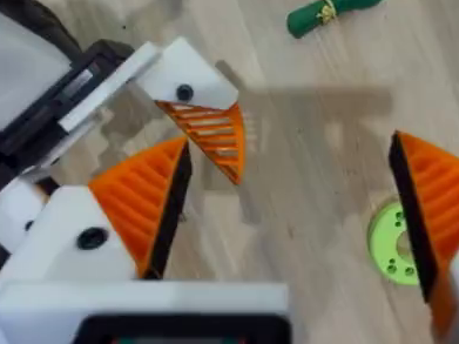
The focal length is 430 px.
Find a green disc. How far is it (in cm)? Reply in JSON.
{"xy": [397, 267], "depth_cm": 44.8}
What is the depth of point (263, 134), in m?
0.45
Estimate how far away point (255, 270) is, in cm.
46.4
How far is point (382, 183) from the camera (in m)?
0.46
